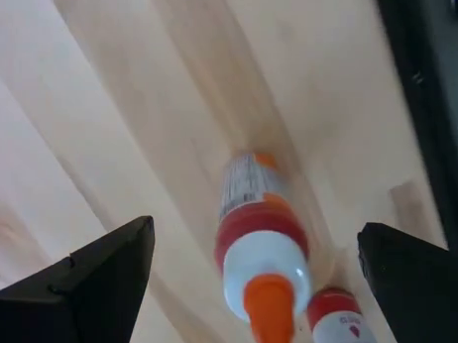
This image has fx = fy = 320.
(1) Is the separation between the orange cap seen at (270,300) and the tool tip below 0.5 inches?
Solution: Nope.
